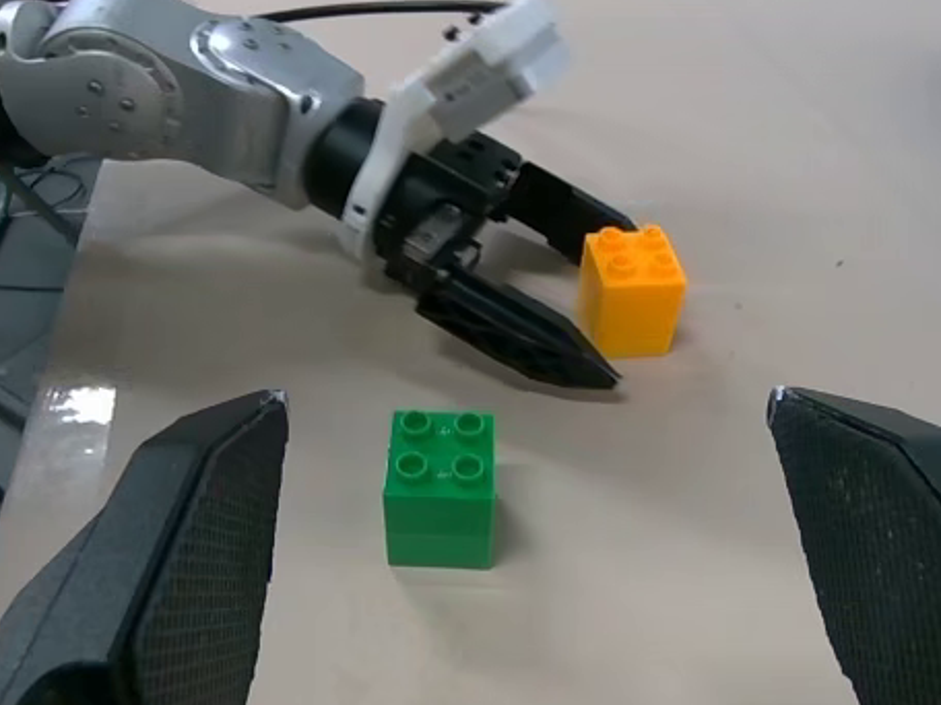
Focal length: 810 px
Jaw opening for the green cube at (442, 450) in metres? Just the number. 0.028
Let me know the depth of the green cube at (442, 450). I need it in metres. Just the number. 0.214
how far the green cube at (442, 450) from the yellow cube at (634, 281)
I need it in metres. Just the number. 0.102
